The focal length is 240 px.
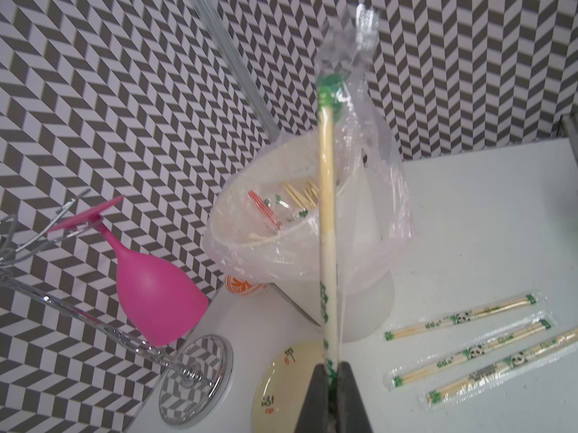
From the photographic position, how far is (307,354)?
14.64 inches

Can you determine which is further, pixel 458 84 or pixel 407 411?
pixel 458 84

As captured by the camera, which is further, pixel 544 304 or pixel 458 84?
pixel 458 84

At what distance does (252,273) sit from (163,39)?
21.63 inches

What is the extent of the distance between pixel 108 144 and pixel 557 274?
72.9 centimetres

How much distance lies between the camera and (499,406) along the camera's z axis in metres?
0.22

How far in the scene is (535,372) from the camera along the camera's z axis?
22.4 cm

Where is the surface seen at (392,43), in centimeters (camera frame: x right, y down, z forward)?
(20.9, -32.1, 48.1)

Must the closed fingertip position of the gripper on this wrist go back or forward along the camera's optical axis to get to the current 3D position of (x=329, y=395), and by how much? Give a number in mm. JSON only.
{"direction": "back", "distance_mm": 24}

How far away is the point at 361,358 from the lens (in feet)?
1.09

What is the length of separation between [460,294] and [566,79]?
0.43 metres

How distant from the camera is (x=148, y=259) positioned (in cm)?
32.7

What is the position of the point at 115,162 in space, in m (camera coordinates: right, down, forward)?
(-0.311, -0.090, 0.496)

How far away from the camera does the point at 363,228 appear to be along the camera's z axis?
8.70 inches

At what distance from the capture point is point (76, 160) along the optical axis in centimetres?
45.8

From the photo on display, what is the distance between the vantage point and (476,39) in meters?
0.41

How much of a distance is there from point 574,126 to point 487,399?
0.50 m

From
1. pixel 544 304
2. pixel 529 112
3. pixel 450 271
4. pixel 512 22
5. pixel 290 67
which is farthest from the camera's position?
pixel 290 67

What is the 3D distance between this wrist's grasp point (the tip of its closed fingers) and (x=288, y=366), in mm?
332

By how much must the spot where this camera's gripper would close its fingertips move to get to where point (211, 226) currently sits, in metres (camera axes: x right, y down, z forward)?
(-0.094, -0.045, 0.186)

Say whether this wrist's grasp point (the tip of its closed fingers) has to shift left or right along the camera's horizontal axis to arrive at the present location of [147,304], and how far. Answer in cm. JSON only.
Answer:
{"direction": "left", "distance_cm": 18.5}

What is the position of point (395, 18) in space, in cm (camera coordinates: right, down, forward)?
(20.2, -34.6, 45.3)

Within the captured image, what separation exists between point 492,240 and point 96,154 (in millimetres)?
676

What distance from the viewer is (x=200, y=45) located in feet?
2.02

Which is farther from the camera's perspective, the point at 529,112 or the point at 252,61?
the point at 252,61

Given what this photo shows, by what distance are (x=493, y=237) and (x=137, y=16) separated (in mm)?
734

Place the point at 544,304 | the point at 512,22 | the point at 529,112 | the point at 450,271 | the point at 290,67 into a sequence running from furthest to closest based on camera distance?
the point at 290,67 > the point at 529,112 > the point at 512,22 > the point at 450,271 > the point at 544,304
